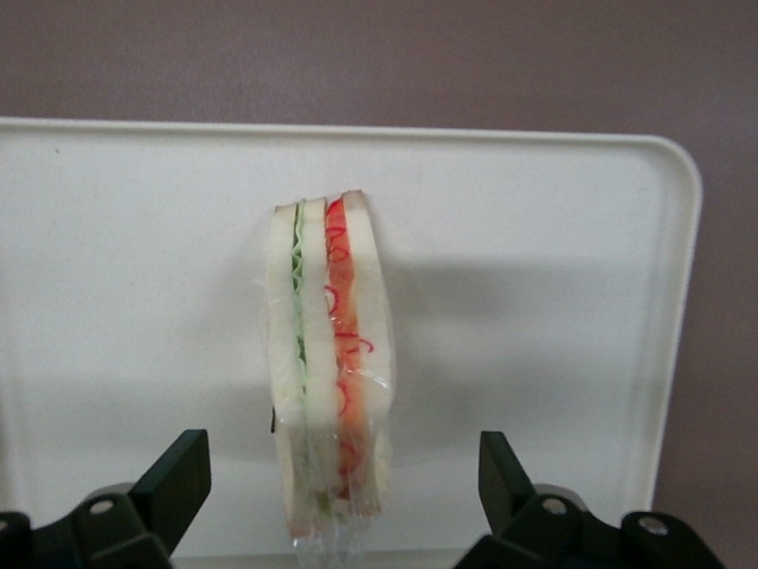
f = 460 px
In the real world, the longest dimension of the sandwich is about 148 millimetres.
A gripper closing on the sandwich needs an opening of about 49 millimetres.
Between the tray and the sandwich, the more distant from the lens is the tray.
